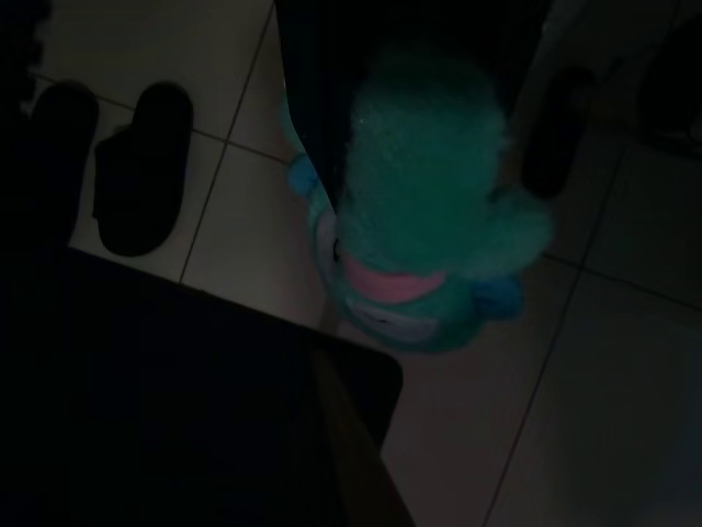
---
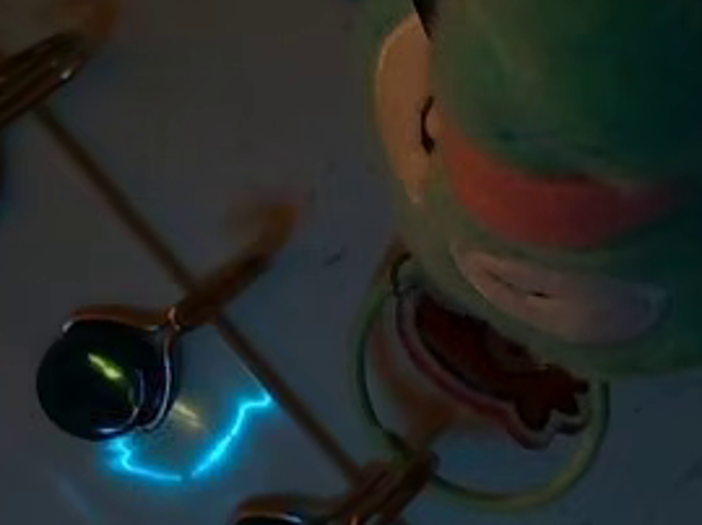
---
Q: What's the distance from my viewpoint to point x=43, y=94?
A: Somewhere near 193 millimeters.
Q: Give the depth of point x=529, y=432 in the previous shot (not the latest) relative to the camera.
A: The depth is 673 millimeters.
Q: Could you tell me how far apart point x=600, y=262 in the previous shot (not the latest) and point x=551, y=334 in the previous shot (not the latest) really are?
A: About 130 millimeters, straight-line.
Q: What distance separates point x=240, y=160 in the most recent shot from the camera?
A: Point x=240, y=160 in the most recent shot sits about 196 millimeters away.
